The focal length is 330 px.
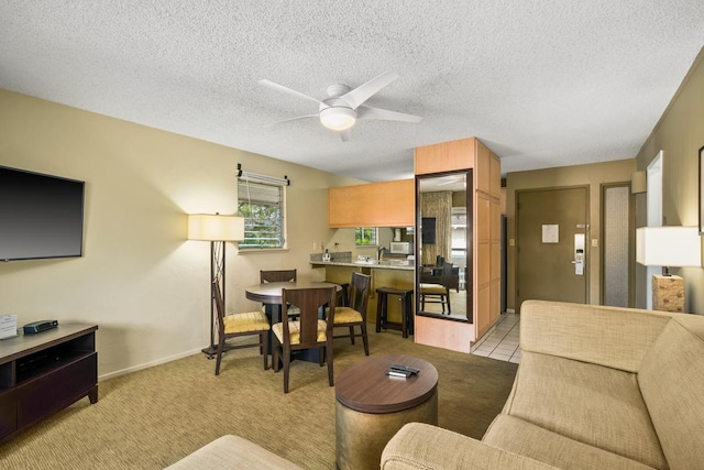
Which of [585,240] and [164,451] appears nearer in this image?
[164,451]

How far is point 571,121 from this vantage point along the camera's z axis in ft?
10.8

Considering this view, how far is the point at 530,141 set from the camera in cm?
394

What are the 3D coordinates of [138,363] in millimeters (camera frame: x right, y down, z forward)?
(-2113, 1271, 3291)

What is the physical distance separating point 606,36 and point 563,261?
4.27 metres

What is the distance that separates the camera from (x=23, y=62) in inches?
85.9

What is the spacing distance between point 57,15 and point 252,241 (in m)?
3.05

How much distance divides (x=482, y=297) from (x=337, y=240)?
2754 millimetres

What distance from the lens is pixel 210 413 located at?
2.46m

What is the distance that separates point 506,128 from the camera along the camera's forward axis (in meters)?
3.45

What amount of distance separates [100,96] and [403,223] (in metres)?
3.56

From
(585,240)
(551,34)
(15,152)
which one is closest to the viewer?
(551,34)

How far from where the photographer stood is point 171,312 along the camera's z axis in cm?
359

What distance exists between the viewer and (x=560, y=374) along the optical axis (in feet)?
6.27

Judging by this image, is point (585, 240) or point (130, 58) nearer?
point (130, 58)

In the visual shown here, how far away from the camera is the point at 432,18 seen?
1.75 m

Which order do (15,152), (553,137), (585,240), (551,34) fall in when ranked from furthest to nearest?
(585,240)
(553,137)
(15,152)
(551,34)

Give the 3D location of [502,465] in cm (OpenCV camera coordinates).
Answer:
(34, 52, 76)

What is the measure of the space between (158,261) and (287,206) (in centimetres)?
194

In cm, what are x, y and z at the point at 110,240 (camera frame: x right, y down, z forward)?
(-227, 5, 313)

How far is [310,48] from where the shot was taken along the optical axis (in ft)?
6.67

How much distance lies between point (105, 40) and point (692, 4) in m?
3.14
